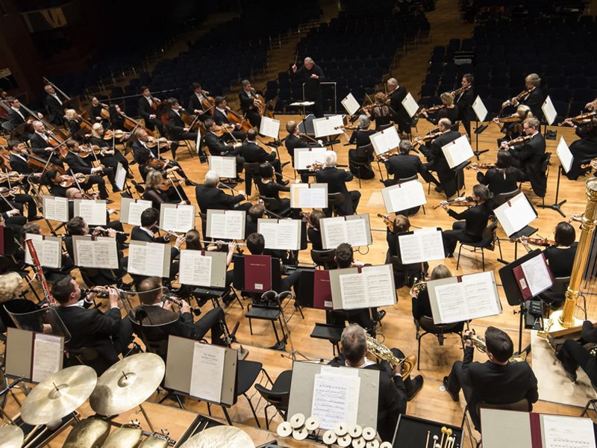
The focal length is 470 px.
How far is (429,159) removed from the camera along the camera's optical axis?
8534 mm

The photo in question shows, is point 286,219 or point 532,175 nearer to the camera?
point 286,219

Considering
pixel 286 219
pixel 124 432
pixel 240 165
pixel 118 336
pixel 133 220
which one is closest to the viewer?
pixel 124 432

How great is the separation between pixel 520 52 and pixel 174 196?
33.5 feet

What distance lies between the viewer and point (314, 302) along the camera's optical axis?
502 centimetres

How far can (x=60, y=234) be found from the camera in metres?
9.32

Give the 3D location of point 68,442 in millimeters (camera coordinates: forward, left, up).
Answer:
(3543, 1660, -1584)

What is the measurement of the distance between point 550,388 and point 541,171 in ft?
14.0

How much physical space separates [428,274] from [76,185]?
700 cm

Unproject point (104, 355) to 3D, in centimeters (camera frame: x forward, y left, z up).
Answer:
(503, 199, -137)

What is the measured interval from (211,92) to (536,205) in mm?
10272

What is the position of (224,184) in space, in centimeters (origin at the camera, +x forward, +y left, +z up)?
(959, 147, 81)

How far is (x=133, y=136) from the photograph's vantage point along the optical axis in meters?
9.88

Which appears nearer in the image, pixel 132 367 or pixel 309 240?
pixel 132 367

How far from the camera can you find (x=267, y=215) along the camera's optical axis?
25.4 ft

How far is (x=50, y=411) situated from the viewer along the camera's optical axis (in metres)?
3.56

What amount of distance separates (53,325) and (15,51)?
1618 centimetres

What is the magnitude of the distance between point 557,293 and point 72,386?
477 centimetres

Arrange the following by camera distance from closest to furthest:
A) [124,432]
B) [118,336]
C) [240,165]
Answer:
1. [124,432]
2. [118,336]
3. [240,165]

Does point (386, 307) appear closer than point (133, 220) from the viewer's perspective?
Yes

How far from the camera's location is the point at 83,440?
3.50 meters

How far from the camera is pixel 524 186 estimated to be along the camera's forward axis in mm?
8771

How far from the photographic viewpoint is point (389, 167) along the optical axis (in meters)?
7.95
